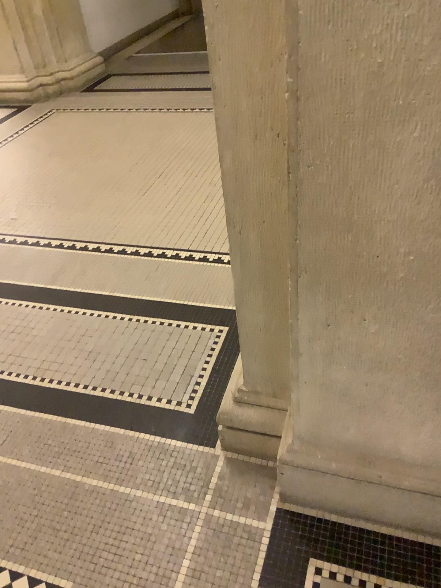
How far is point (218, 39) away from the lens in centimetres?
92

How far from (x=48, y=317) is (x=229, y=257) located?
1.37m

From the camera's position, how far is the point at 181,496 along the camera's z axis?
5.05ft

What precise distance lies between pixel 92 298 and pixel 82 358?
1.37 ft

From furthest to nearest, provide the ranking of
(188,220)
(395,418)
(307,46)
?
1. (188,220)
2. (395,418)
3. (307,46)

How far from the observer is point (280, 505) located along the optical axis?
149 cm

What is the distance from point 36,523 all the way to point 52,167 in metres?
2.94

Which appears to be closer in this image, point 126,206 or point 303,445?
point 303,445

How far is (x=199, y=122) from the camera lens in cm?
431

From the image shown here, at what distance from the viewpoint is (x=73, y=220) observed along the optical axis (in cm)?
308

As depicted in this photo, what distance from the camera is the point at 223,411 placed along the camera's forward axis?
155cm

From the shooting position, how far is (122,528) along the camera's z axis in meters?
1.48

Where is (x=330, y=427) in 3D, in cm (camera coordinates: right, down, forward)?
(29, 36, 127)

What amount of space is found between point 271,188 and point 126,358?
1.20 meters

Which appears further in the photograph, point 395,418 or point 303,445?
point 303,445

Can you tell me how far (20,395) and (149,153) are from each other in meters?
2.38

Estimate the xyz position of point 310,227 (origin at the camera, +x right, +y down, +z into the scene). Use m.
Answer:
(0.17, -0.11, 0.92)

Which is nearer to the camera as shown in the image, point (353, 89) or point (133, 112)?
point (353, 89)

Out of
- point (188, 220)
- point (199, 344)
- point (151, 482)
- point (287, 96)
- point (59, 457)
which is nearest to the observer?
point (287, 96)

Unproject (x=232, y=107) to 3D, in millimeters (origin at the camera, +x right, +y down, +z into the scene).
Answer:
(26, -368, 998)

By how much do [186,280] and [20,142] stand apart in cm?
289

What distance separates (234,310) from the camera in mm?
1451

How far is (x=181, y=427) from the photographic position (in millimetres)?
1744
